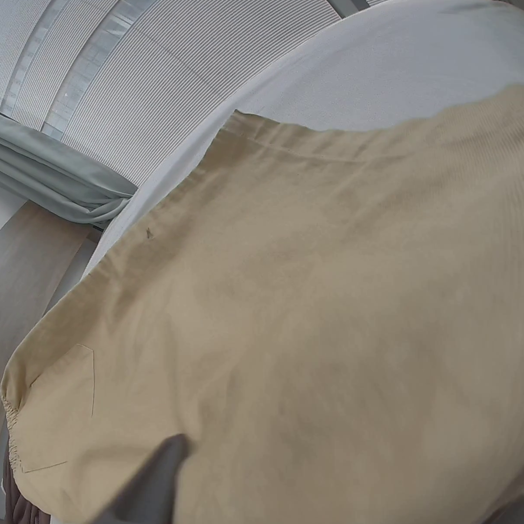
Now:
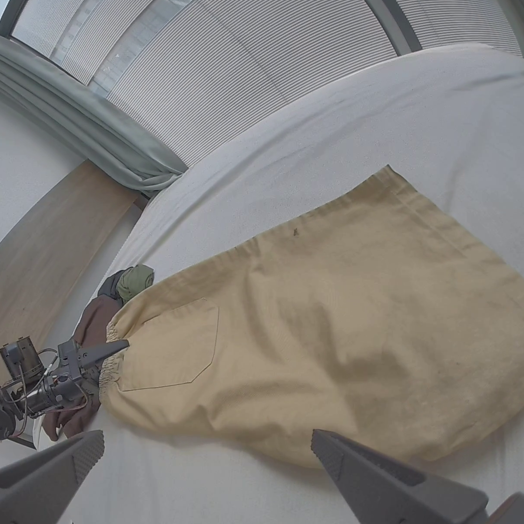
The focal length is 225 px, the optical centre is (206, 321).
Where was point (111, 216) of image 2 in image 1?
[62, 257]
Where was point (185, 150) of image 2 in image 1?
[135, 172]
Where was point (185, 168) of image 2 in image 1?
[135, 189]
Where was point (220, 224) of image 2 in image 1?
hidden
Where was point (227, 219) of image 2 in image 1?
hidden
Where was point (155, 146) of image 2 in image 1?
[98, 171]
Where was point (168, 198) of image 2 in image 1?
[117, 226]
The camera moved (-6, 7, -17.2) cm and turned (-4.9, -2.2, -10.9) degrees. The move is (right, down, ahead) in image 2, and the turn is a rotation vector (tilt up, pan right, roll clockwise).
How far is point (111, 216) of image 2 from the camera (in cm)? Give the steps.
Same point in image 1: (62, 257)
Lens distortion: too large to triangulate
Depth by eye ≈ 111.3 cm
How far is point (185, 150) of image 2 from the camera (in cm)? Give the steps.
Same point in image 1: (135, 172)
Lens distortion: too large to triangulate
Depth by eye ≈ 110.1 cm
